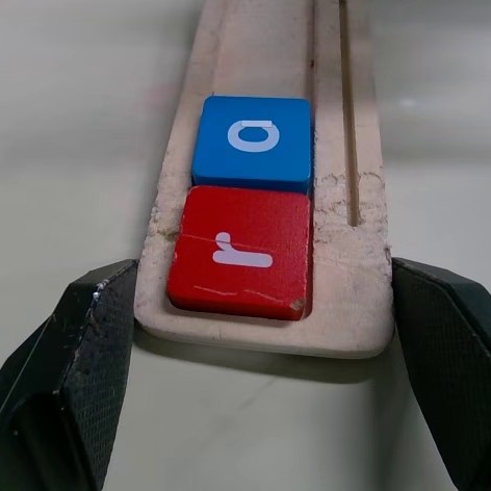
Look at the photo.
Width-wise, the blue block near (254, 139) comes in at 3.2 centimeters.
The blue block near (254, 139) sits 11.4 centimeters from the camera.
